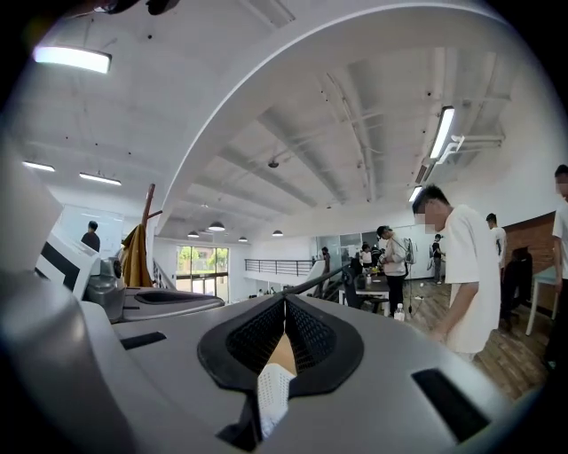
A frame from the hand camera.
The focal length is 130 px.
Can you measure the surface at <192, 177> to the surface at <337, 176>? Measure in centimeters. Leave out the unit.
401.4

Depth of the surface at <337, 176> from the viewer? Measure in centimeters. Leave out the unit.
397.2

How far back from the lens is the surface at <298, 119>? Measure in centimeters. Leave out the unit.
205.9

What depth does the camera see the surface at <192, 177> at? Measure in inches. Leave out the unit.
50.4

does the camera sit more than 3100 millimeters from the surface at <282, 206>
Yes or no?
Yes.

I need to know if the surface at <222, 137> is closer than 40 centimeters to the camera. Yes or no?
No.

